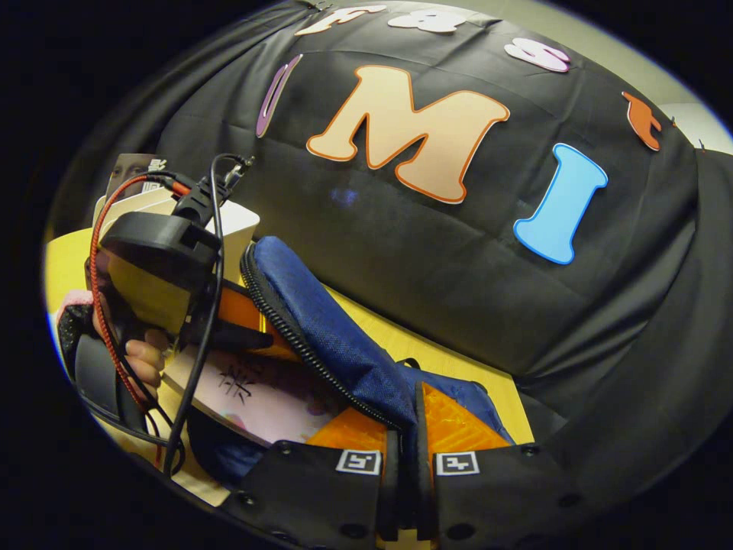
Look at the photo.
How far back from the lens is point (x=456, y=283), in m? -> Roughly 0.500 m.
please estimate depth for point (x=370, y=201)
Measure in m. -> Roughly 0.507 m.
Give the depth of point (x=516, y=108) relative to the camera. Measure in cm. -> Roughly 32.9 cm.
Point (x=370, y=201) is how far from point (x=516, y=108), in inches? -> Roughly 16.2 in.
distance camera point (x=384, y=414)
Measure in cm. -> Roughly 8.9 cm.
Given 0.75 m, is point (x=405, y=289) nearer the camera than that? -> Yes.
